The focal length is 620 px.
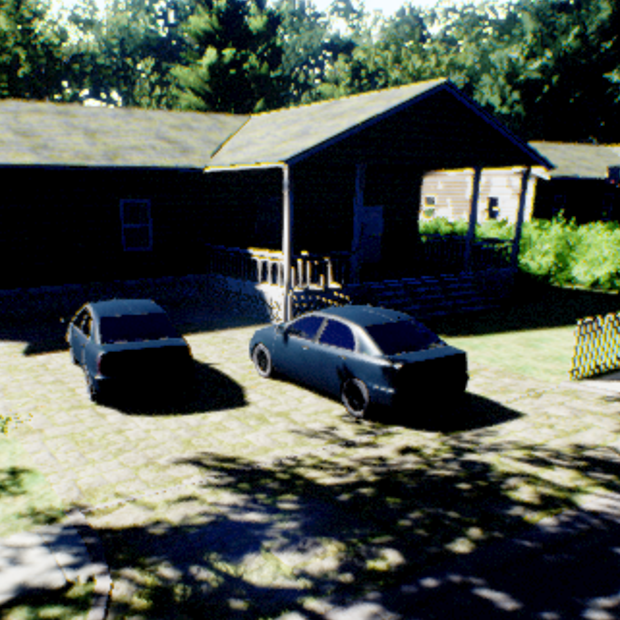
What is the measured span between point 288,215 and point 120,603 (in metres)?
13.4

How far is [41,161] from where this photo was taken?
17.2 m

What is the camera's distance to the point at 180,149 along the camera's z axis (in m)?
21.1

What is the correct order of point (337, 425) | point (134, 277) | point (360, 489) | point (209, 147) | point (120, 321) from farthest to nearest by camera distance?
point (209, 147) → point (134, 277) → point (120, 321) → point (337, 425) → point (360, 489)

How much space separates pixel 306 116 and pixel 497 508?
57.4 feet

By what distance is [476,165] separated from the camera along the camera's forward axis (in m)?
21.7

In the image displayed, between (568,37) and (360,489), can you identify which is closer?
(360,489)

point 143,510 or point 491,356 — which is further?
point 491,356

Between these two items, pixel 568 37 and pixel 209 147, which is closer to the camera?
pixel 209 147

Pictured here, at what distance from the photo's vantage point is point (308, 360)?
38.3 feet

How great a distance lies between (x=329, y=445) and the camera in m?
9.47

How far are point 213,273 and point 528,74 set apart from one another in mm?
44990

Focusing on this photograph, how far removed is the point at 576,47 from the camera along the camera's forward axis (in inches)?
2298

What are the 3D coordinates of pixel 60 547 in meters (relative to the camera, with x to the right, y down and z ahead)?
(-2.69, 2.56, 6.15)

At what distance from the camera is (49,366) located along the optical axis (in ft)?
45.0

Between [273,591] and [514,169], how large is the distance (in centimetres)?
2149

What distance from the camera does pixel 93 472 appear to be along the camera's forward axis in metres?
8.25

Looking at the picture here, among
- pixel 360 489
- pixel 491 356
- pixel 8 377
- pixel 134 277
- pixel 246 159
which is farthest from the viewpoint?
pixel 134 277

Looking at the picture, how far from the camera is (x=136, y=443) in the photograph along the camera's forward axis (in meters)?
9.34

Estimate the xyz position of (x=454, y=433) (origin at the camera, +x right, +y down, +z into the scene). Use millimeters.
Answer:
(2319, 2041, 10022)

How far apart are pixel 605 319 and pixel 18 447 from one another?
1155cm

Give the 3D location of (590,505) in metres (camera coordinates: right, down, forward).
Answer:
(3.46, 2.46, 7.69)

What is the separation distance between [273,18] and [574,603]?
72.0 metres
